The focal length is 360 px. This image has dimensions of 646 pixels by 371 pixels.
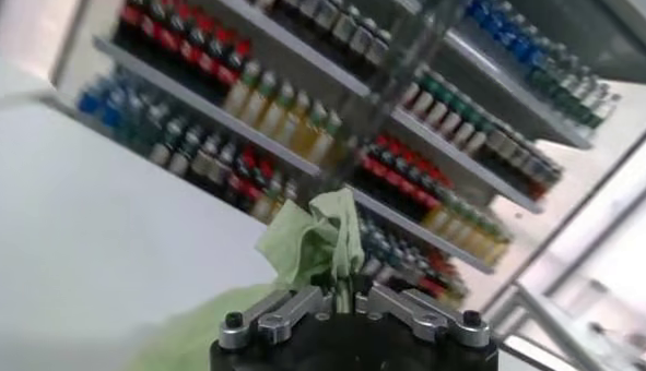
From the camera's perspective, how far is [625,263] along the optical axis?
8.128ft

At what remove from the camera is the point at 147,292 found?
347 mm

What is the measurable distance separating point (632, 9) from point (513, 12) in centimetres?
38.7

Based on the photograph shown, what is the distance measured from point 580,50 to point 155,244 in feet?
6.255

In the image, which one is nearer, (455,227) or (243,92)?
(243,92)

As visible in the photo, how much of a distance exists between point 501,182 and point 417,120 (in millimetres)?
481

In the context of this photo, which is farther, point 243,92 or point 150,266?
point 243,92

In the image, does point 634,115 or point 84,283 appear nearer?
point 84,283

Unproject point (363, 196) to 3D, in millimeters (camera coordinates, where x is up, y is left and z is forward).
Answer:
(-47, -165, 1471)

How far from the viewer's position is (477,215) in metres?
1.592

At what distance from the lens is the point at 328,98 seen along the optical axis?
1.635m

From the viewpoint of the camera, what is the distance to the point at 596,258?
2.446 meters

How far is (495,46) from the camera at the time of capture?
1449 millimetres

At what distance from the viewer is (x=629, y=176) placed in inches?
89.72

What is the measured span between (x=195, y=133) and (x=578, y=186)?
226.5 cm

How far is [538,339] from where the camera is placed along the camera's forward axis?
268.1cm

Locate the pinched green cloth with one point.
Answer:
(323, 243)

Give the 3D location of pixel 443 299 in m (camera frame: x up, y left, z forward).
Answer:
(-0.542, -0.571, 1.690)
